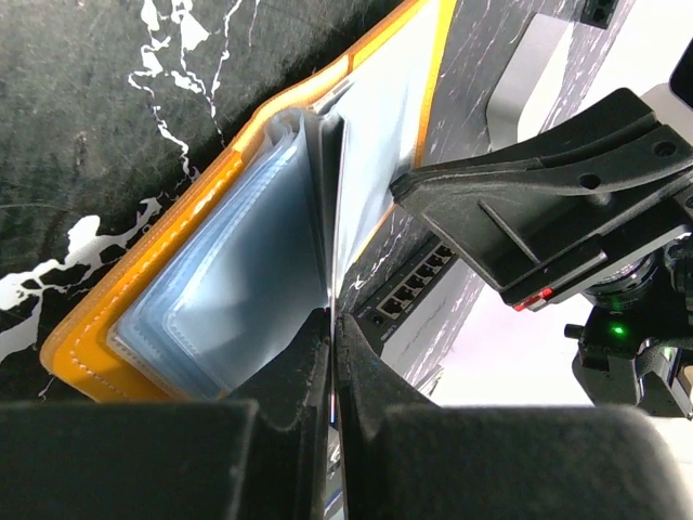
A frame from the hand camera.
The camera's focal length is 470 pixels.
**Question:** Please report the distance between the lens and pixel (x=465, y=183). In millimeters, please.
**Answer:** Roughly 193 mm from the viewpoint.

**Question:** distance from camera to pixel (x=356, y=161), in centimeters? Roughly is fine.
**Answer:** It's roughly 15 cm from the lens.

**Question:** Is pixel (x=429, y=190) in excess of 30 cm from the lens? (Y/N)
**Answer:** N.

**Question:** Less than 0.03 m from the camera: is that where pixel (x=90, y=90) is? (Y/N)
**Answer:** N.

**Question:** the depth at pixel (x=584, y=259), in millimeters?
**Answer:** The camera is 213 mm from pixel (x=584, y=259).

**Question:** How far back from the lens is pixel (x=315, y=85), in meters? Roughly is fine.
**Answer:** The camera is 0.12 m from pixel (x=315, y=85).

